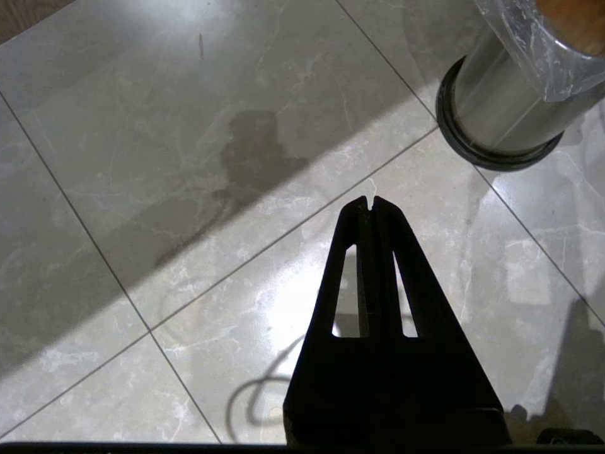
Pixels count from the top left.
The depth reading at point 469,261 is 656 mm.
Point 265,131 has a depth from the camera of 729 mm.
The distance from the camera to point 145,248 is 700 mm.
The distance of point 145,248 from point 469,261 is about 535 mm.
